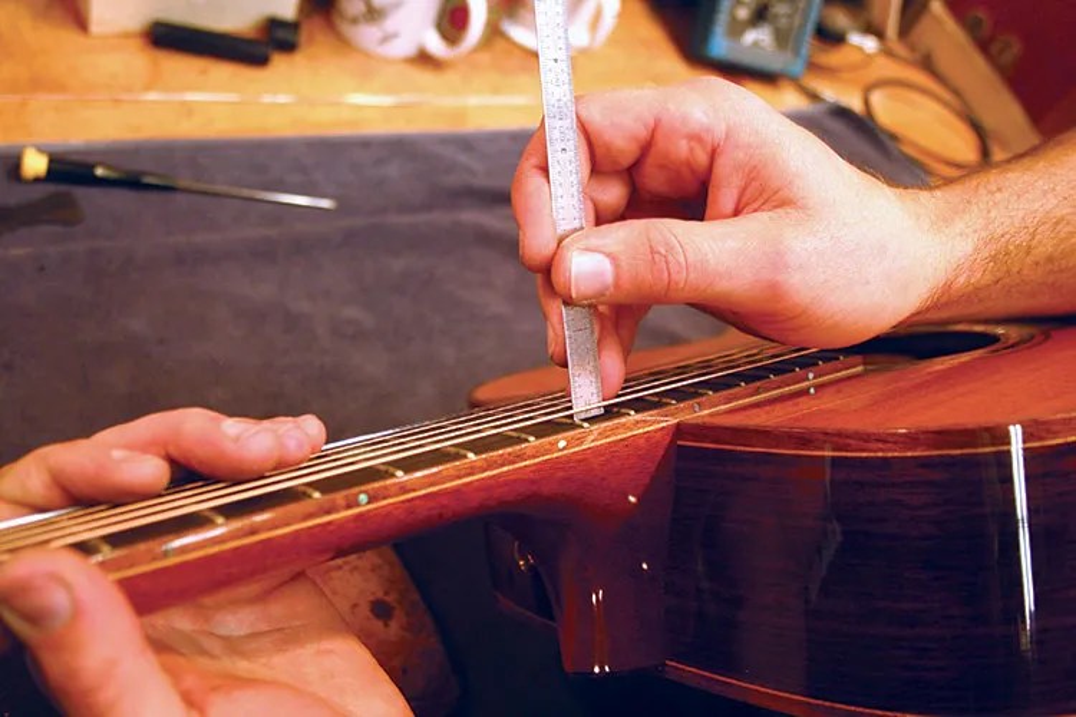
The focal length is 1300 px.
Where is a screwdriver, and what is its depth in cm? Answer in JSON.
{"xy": [145, 181], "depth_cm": 75.2}
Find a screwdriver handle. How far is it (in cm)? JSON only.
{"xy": [83, 172], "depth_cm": 73.4}
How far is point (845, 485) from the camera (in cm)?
51.8
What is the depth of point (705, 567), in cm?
54.6
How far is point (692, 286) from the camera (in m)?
0.555
